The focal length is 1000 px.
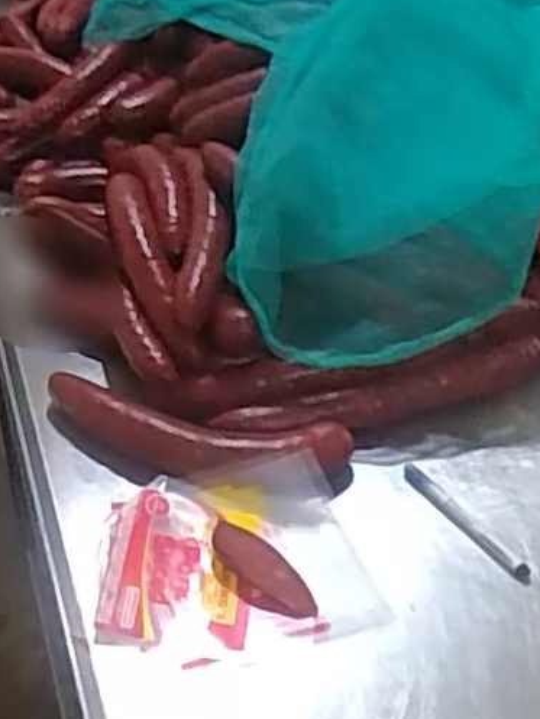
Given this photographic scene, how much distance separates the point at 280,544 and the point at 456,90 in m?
0.461

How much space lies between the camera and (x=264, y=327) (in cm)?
84.6

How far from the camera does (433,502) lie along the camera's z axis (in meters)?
0.828

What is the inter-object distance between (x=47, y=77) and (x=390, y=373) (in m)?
0.589

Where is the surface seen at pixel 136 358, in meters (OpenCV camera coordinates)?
(-0.116, 0.000, 0.866)

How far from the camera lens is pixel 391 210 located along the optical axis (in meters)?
0.884

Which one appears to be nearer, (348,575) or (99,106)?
(348,575)

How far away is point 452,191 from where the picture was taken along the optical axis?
0.898 m

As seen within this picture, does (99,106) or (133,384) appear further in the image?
(99,106)

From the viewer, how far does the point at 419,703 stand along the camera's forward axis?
0.683 metres

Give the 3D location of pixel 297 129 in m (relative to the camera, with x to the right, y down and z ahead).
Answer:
(0.022, -0.197, 0.888)

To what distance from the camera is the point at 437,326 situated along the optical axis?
86.5cm

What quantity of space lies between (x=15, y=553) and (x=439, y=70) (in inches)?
42.18

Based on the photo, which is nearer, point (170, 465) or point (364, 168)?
point (170, 465)

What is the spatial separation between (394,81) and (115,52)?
35.6cm

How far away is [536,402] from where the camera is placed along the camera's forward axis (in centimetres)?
94.1

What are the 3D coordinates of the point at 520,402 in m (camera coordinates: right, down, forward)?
(0.228, 0.042, 0.936)

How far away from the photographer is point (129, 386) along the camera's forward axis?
87.8 cm

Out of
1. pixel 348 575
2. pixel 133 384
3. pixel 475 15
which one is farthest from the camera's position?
pixel 475 15

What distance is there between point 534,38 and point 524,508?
0.496 metres

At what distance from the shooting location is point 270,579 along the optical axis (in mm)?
737

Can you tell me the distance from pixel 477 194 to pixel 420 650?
1.319ft

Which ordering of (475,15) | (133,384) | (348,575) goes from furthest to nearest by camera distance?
(475,15) > (133,384) > (348,575)
